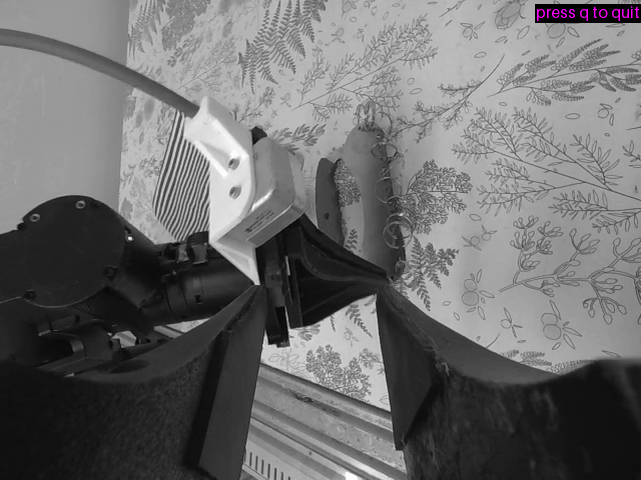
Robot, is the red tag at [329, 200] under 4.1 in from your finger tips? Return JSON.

{"result": false}

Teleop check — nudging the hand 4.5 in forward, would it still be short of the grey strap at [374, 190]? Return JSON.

{"result": true}

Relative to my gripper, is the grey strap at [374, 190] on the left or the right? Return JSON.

{"result": "right"}

